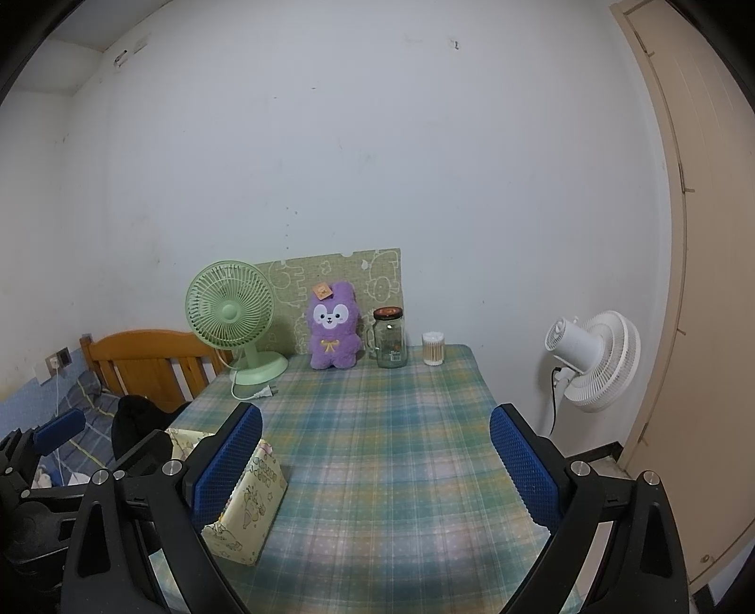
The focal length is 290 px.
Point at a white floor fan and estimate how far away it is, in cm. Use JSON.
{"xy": [599, 353], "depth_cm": 59.4}
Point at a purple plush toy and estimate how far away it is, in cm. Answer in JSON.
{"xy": [331, 318], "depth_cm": 73.0}
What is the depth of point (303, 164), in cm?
67.6
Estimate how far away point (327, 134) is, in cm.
64.6
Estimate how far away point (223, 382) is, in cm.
71.9
